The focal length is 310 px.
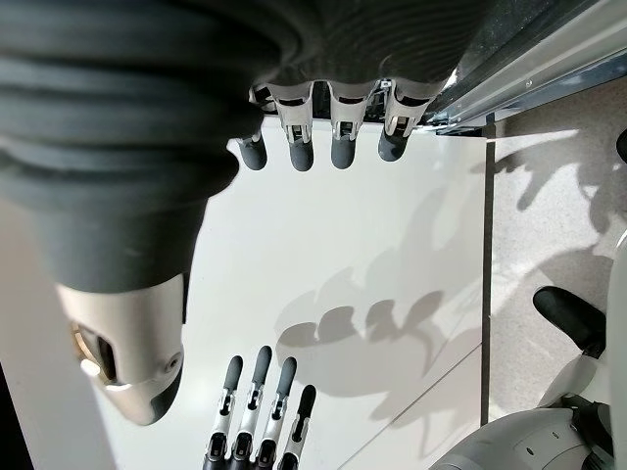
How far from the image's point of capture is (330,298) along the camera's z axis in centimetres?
43.6

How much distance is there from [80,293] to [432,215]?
58.5 centimetres

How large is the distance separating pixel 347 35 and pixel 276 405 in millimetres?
292

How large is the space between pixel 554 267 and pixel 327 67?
771mm

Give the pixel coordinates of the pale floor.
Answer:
(391, 295)

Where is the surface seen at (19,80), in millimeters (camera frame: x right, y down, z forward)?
(-37, -23, 41)

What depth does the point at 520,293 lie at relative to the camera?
2.266ft

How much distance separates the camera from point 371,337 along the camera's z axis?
48.8cm

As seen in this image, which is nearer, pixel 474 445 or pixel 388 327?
pixel 474 445

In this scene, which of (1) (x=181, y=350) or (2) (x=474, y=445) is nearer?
(1) (x=181, y=350)

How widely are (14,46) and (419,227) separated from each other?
0.56 metres

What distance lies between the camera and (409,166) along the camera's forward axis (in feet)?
1.71

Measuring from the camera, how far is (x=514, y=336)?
70.3cm

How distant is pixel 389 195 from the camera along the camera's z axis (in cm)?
49.4

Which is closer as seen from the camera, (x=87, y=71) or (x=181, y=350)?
(x=87, y=71)

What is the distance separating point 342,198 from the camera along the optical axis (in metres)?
0.44

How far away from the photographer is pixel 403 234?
0.52m

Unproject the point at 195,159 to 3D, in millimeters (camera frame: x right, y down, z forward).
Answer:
(-18, -16, 54)
